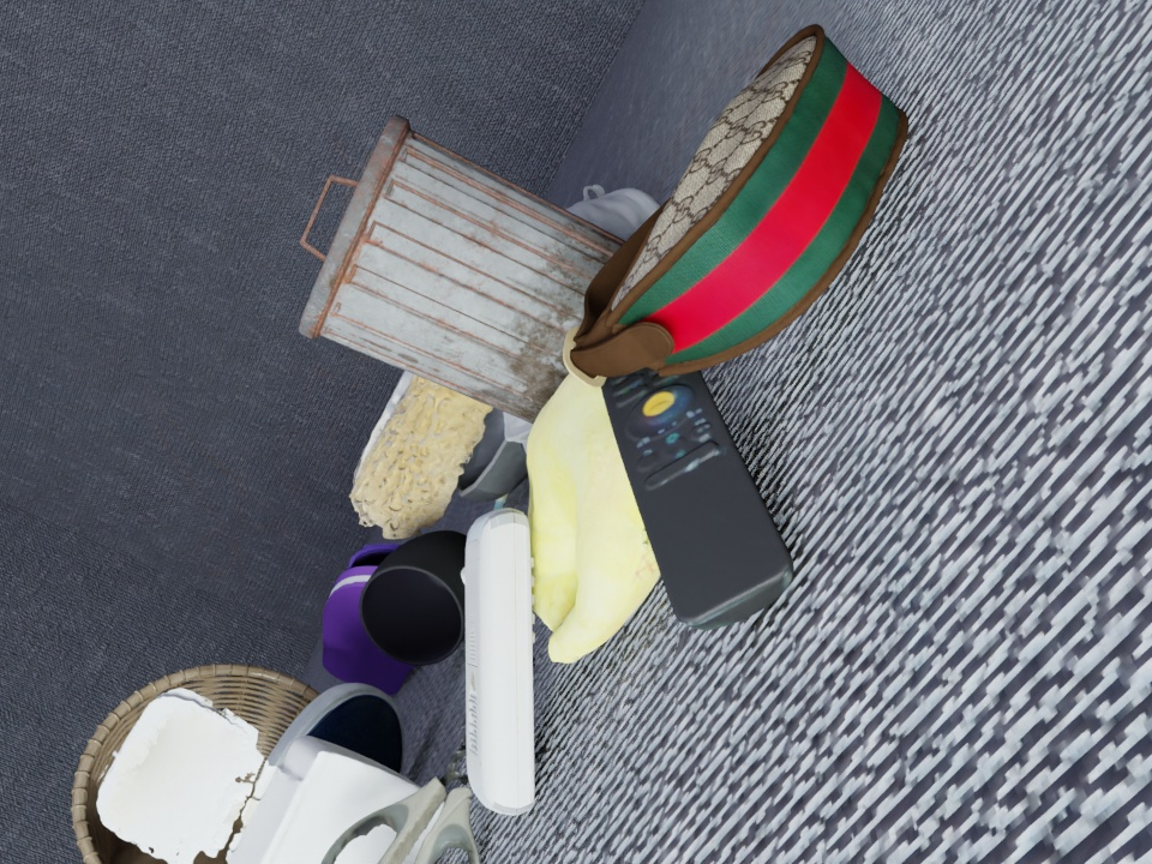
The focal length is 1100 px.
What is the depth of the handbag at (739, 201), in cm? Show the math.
Edge pixels: (840, 50), (588, 377)
Real size: about 16.7 cm
Size in the image = sqrt((840 - 588)^2 + (377 - 50)^2) = 413 px
Depth = focal length * real size / size in the image = 1100 * 16.7 / 413 = 44.5 cm
